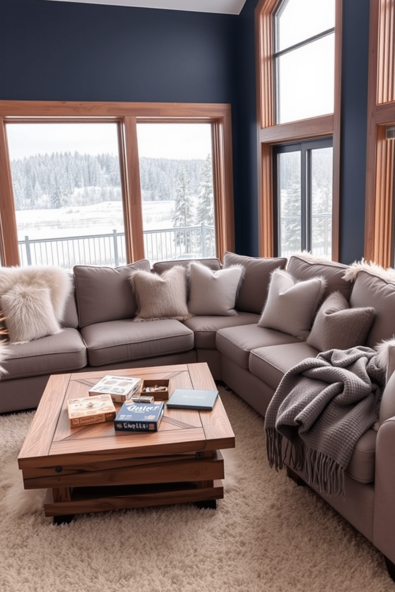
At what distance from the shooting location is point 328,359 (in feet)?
8.49

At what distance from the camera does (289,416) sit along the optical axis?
2.29m

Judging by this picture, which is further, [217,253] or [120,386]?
[217,253]

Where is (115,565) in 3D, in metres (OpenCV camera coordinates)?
(-0.33, 1.08, 2.13)

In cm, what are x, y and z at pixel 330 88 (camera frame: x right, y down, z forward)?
(106, -165, 416)

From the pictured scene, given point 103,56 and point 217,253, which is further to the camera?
point 217,253

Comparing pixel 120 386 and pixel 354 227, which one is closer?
pixel 120 386

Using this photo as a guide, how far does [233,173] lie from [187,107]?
2.69 ft

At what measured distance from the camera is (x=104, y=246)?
17.5 ft

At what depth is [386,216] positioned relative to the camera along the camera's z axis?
3.73m

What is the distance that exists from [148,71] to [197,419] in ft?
12.4

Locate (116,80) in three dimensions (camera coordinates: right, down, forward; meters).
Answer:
(-0.77, -2.04, 4.93)

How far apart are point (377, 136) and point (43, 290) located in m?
2.58

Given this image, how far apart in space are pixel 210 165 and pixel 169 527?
4.03m

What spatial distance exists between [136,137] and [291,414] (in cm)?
364

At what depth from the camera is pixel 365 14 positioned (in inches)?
139

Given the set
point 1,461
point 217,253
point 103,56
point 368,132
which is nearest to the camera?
point 1,461

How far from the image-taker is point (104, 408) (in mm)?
2469

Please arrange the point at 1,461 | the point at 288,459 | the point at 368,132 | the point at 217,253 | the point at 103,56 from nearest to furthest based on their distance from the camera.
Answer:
1. the point at 288,459
2. the point at 1,461
3. the point at 368,132
4. the point at 103,56
5. the point at 217,253

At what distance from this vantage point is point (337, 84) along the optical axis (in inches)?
153

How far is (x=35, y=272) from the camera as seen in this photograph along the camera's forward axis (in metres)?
3.92

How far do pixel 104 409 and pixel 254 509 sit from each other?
0.83 metres

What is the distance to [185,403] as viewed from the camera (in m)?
2.55
